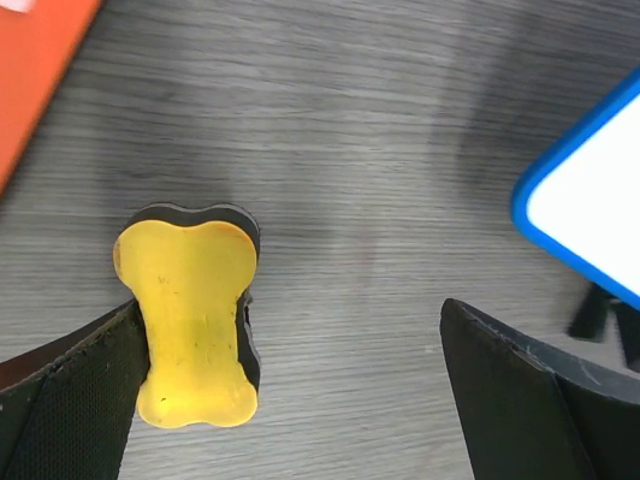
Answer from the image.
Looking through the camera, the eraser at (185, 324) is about 5.2 inches away.
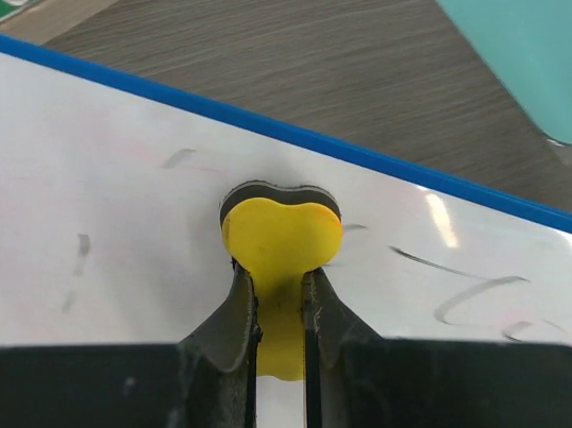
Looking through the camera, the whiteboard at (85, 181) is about 6.2 inches away.
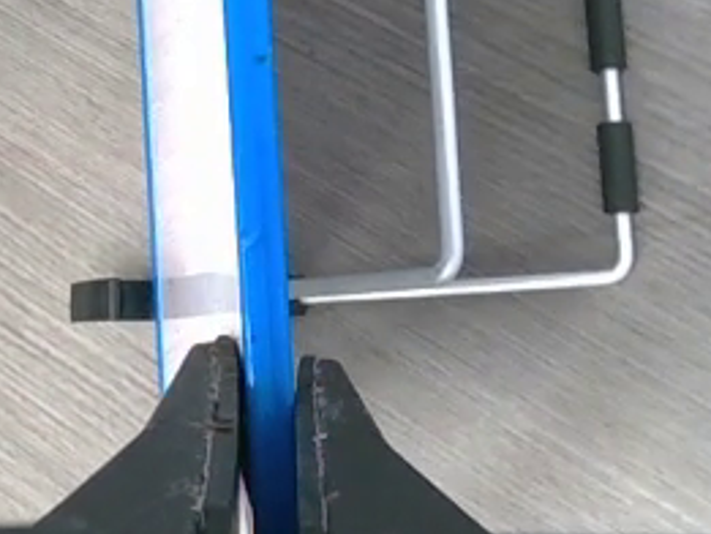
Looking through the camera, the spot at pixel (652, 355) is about 12.4 inches away.
